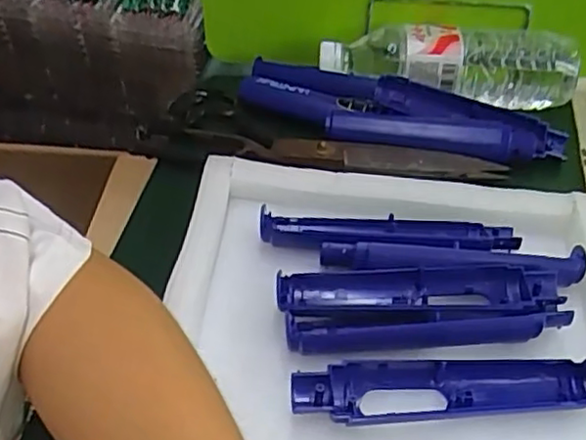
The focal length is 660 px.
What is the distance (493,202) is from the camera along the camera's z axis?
46.4cm

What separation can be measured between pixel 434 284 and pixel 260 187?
5.75 inches

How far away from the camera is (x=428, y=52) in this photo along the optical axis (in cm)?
57.0

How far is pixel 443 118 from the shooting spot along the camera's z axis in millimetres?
546

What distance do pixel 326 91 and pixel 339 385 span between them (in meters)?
0.308

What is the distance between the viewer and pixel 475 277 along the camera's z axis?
15.91 inches

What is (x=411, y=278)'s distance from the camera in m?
0.406

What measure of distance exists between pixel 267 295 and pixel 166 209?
0.512ft

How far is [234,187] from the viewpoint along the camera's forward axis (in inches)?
18.94

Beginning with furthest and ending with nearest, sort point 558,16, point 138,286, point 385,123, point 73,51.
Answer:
point 73,51, point 558,16, point 385,123, point 138,286

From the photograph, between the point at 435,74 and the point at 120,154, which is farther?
the point at 120,154

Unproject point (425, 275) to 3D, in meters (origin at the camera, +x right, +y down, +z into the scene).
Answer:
(0.083, 0.035, 0.406)

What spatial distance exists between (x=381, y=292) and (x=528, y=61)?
11.65 inches

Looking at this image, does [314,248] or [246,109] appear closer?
[314,248]

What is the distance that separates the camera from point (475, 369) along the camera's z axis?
0.366 meters

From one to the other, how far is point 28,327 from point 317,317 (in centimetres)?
15.8

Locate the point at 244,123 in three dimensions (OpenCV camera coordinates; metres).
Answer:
(-0.040, -0.080, 0.577)

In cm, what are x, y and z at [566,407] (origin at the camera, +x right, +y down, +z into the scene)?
(15.7, 10.7, 35.4)

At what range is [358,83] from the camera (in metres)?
0.578

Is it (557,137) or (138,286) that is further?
(557,137)

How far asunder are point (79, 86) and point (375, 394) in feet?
2.394

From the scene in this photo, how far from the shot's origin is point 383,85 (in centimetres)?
56.6

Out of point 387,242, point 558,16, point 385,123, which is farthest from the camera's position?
point 558,16
